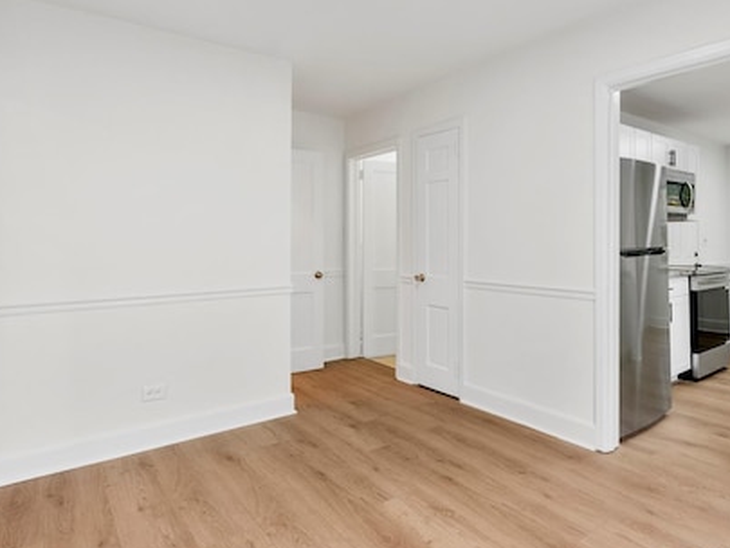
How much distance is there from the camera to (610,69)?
2682 millimetres

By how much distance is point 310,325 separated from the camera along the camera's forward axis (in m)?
4.90

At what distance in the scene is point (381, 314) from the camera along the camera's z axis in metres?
5.44

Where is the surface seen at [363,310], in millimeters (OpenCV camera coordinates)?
(-5, 371, 5310)

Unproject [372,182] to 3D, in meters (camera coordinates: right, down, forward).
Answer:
(0.09, -0.96, 5.19)

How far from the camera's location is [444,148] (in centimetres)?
392

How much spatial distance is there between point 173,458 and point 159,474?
20 centimetres

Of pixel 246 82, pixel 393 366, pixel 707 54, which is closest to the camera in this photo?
pixel 707 54

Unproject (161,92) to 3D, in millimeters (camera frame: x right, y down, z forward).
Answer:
(-1237, -1115, 3058)

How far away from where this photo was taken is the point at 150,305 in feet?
10.2

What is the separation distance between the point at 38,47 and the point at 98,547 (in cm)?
246

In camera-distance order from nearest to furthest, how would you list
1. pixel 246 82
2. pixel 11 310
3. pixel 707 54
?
pixel 707 54, pixel 11 310, pixel 246 82

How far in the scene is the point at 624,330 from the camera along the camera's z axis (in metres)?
2.98

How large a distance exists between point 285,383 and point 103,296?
132cm

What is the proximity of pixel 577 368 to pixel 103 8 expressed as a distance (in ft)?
11.2

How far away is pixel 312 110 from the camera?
481cm

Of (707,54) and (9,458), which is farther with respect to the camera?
(9,458)

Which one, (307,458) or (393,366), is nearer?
(307,458)

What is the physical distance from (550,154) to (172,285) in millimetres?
2505

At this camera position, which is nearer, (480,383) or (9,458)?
(9,458)

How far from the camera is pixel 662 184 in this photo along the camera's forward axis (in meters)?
3.37

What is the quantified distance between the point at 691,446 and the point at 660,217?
1.47m

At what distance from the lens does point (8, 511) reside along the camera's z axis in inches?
97.6
